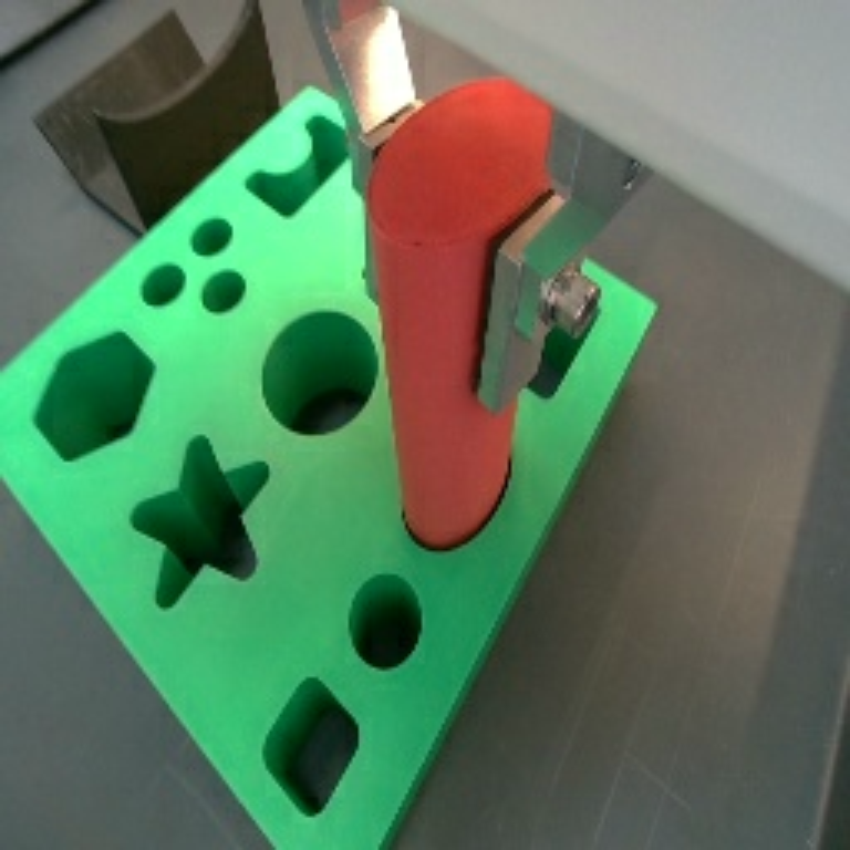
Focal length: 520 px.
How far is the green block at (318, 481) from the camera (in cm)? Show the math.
Actual size: about 23.0 cm
Endpoints: (60, 320), (510, 601)
Size in the image = sqrt((510 - 60)^2 + (601 - 320)^2) = 531 px
Depth = focal length * actual size / size in the image = 520 * 23.0 / 531 = 22.5 cm
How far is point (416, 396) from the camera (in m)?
0.147
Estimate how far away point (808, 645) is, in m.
0.227
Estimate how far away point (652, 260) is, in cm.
32.0
